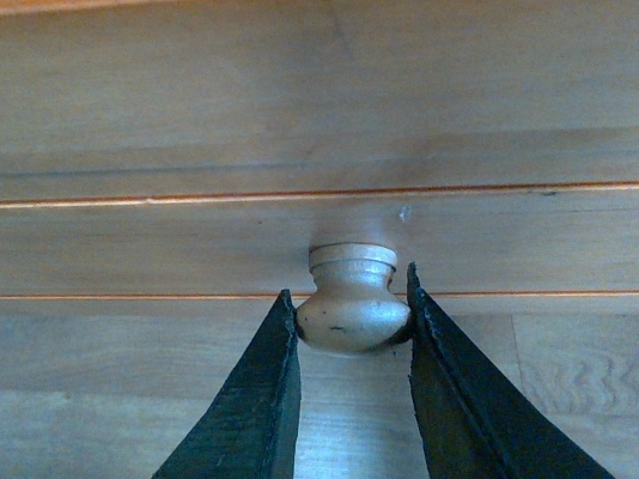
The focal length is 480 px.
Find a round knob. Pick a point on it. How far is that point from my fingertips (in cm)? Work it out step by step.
Where the fingertips would meet: pixel (339, 304), depth ≈ 10.0 cm
Round knob: pixel (353, 316), depth ≈ 8.5 cm
Ahead = object depth - fingertip depth = 8.5 - 10.0 = -1.5 cm
Right of the fingertips ≈ 0.1 cm
Down from the fingertips ≈ -0.1 cm
Total distance = sqrt(ahead^2 + right^2 + down^2) = sqrt((-1.5)^2 + 0.1^2 + (-0.1)^2) = 1.5 cm
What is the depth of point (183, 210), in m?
0.075
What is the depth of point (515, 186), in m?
0.067
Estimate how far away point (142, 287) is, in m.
0.119
